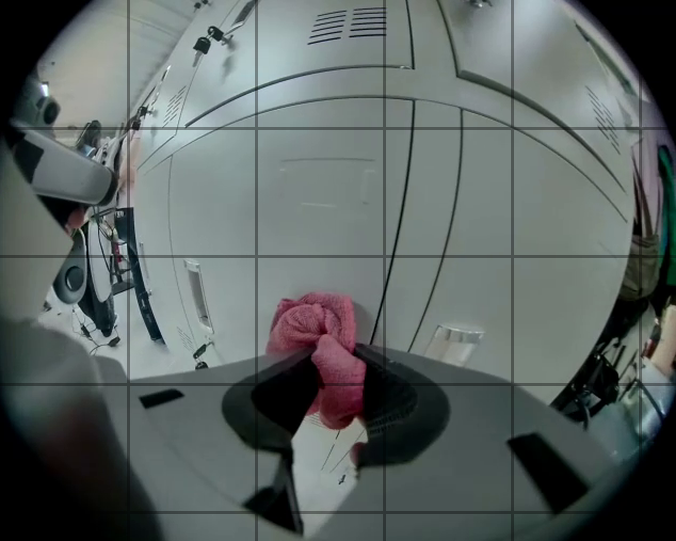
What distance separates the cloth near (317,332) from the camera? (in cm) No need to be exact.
10 centimetres.

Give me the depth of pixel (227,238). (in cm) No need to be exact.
13 centimetres.

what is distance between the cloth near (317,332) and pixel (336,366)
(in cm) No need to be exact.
3 centimetres.

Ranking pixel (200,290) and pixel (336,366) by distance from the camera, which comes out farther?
Pixel (200,290).

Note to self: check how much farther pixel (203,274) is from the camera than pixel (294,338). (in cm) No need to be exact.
5 centimetres.

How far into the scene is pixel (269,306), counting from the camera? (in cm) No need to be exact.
14 centimetres.

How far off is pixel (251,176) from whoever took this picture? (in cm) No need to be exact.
11 centimetres.

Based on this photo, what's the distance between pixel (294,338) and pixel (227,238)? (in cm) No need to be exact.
11 centimetres.

